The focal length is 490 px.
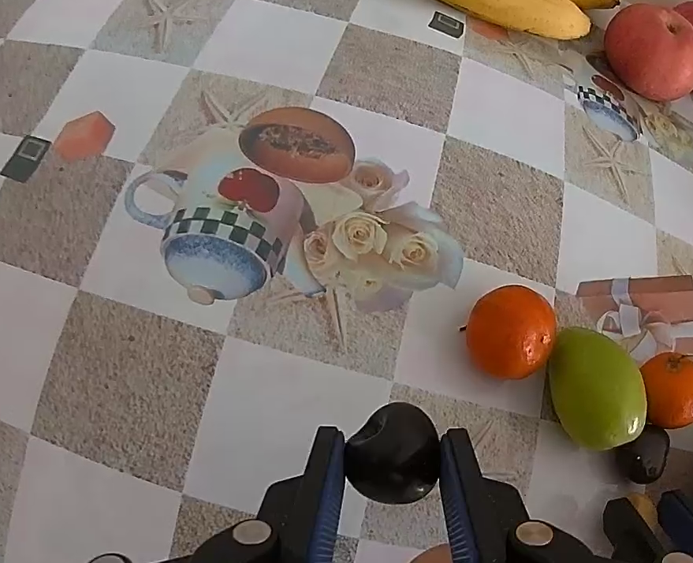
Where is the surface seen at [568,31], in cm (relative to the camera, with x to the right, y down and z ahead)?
(13.6, -16.2, 25.4)

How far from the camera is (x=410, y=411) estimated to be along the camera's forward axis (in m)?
0.119

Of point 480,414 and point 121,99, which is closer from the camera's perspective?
point 480,414

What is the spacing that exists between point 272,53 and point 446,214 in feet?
0.403

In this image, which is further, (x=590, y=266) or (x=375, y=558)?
(x=590, y=266)

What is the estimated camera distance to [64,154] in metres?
0.194

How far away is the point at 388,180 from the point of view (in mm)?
212

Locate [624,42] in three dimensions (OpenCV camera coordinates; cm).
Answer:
(17.6, -16.1, 25.1)

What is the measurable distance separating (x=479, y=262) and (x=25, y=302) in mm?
195

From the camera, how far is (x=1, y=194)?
182 mm

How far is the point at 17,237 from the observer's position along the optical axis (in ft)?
0.580

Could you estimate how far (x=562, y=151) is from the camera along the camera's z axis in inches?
9.28

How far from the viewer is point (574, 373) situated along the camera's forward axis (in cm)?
16.9

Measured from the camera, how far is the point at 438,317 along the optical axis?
193mm

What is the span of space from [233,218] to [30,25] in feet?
0.643

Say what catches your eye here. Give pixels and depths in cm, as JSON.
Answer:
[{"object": "table", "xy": [63, 311], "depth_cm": 17.0}, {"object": "dark fruit", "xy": [392, 453], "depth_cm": 11.3}]

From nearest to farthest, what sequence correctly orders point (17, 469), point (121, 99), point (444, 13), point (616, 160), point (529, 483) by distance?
1. point (17, 469)
2. point (529, 483)
3. point (121, 99)
4. point (616, 160)
5. point (444, 13)

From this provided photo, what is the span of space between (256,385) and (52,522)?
0.098m
